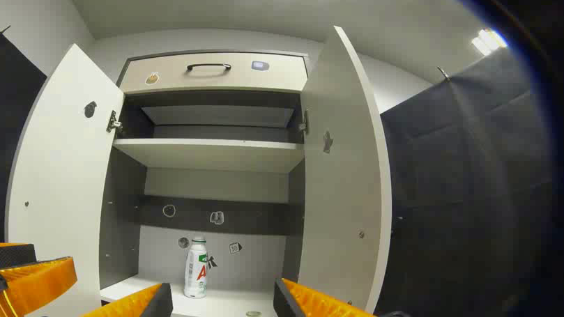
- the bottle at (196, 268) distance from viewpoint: 18.2 in.
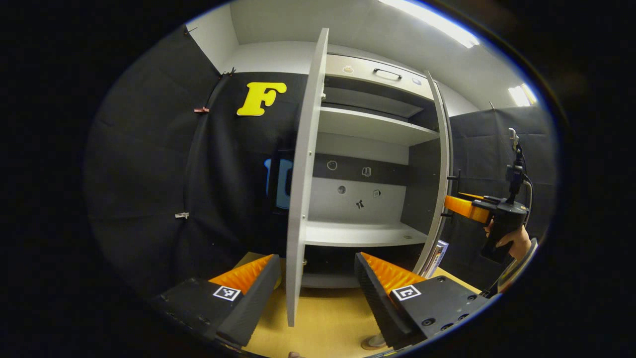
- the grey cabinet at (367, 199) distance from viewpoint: 29.4 in.
